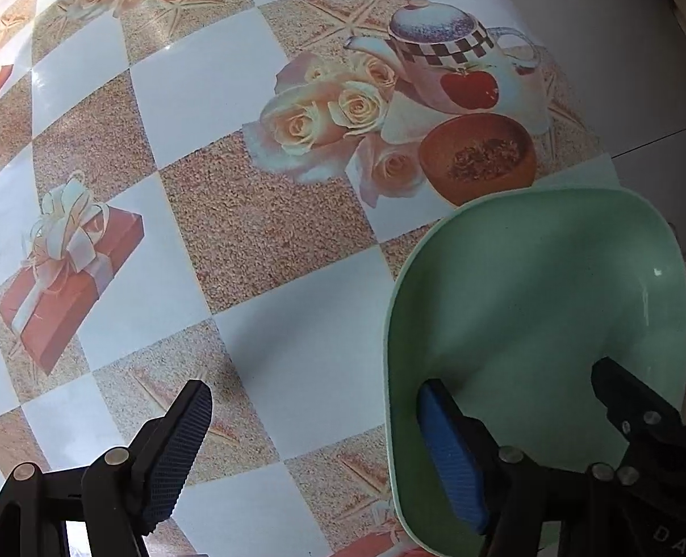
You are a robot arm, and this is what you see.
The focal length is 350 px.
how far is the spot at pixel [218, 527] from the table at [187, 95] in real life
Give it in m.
0.185 metres
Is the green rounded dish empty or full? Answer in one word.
Empty
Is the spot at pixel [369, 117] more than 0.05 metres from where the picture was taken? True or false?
True
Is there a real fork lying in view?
No, there is no fork in view.
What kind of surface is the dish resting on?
It rests on a surface covered with a checkered print decorated with roses, starfish and a gift box.
